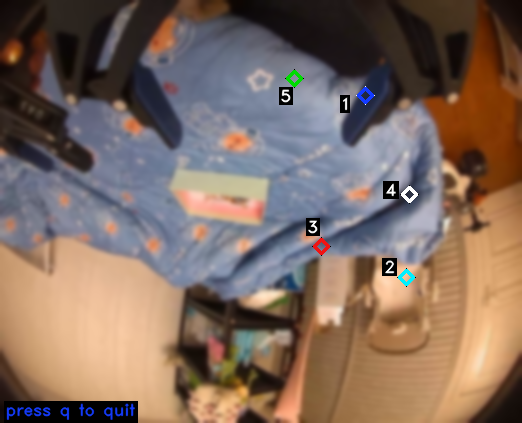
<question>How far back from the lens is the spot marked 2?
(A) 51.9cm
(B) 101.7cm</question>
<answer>B</answer>
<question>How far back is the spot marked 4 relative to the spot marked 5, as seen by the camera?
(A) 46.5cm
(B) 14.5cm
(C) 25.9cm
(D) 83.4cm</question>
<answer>B</answer>
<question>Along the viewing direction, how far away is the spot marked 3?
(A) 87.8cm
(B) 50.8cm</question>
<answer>B</answer>
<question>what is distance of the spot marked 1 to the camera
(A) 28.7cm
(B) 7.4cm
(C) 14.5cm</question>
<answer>B</answer>
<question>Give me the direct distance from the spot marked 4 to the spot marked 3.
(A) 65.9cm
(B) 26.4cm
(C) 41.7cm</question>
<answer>B</answer>
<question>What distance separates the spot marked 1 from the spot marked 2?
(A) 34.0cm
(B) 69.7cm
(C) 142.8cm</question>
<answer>C</answer>
